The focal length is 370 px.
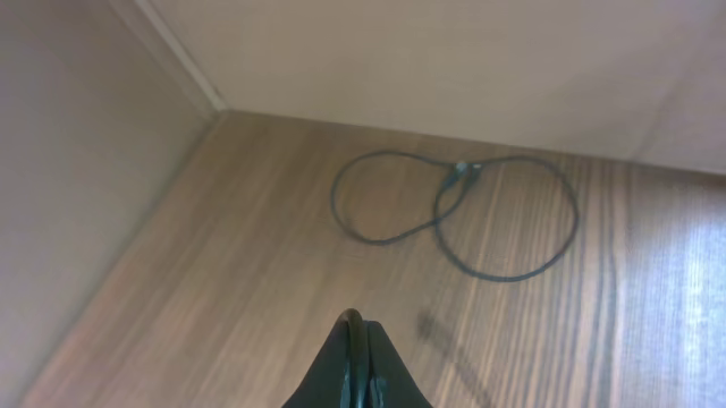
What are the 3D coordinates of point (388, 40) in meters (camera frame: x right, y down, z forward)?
(0.033, -0.185, 0.417)

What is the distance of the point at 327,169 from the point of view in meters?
0.549

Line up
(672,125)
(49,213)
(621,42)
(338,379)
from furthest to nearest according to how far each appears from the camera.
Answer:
(49,213)
(672,125)
(621,42)
(338,379)

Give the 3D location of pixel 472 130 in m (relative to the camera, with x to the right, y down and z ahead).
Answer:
(0.152, -0.097, 0.496)

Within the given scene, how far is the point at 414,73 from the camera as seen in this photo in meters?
0.445

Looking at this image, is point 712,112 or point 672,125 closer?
point 712,112

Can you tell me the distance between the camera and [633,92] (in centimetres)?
36.1

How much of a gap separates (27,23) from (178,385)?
45.3 centimetres

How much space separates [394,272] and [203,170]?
0.375 meters

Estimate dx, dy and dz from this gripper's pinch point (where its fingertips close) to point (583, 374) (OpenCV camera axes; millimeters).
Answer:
(211, 126, 247)

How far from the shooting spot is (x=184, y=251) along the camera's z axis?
21.13 inches

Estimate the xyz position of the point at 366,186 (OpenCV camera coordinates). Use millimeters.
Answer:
(11, -23, 515)

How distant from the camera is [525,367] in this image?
35.6 cm

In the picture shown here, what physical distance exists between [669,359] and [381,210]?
1.071ft

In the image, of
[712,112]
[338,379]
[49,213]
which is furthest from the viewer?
[49,213]

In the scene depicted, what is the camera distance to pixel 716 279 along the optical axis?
1.164 feet

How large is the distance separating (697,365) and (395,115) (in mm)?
419

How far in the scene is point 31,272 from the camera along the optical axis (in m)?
0.468

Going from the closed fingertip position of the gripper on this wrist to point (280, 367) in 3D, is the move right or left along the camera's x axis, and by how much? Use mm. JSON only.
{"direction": "left", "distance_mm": 89}

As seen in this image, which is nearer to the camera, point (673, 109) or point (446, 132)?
point (673, 109)

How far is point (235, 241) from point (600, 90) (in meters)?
0.480

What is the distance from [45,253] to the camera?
0.478 m

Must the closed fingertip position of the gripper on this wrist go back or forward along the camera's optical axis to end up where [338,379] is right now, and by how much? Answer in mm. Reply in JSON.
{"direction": "back", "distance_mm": 32}

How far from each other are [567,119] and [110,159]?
24.04 inches

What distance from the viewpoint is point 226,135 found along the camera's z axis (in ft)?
2.123

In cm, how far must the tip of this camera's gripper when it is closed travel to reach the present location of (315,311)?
36.1

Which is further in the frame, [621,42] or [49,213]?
[49,213]
